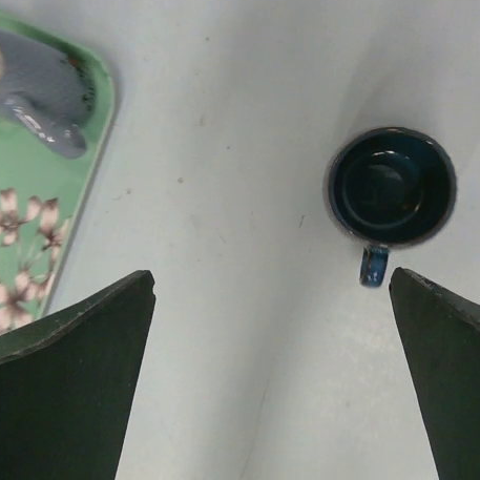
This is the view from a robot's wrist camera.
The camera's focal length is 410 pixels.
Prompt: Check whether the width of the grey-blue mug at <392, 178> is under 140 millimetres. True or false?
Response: True

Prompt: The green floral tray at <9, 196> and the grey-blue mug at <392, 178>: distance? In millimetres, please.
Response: They're about 325 millimetres apart.

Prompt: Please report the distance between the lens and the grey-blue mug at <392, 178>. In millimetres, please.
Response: I'd estimate 301 millimetres.

